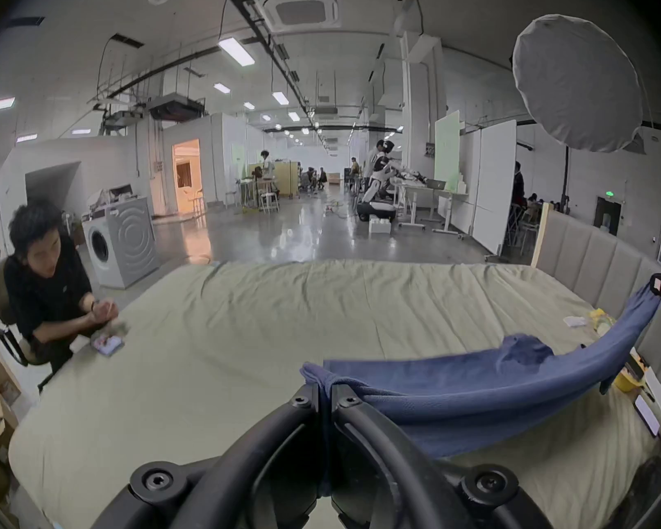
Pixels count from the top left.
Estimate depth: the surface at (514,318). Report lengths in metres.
0.60
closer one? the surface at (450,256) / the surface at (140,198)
surface at (140,198)
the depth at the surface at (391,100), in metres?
5.77
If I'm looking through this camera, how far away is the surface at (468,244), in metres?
3.19
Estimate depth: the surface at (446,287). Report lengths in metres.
0.81
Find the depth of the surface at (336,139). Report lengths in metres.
6.55
